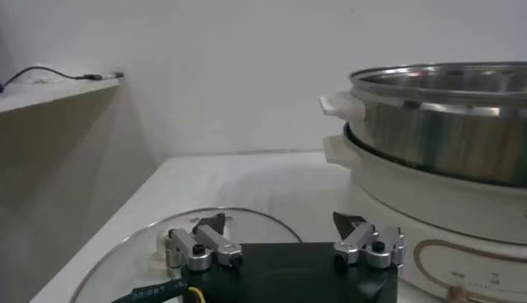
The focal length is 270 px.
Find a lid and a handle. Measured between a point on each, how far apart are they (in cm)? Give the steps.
Lid: at (130, 268), depth: about 35.5 cm
Handle: at (341, 105), depth: about 30.5 cm
Difference in the image plane: about 33.4 cm
Depth difference = 35.5 - 30.5 = 5.0 cm
Straight-line distance = sqrt(difference in the image plane^2 + depth difference^2) = sqrt(33.4^2 + 5.0^2) = 33.8 cm
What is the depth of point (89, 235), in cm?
84.0
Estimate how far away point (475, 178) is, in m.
0.22
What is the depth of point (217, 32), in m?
0.60
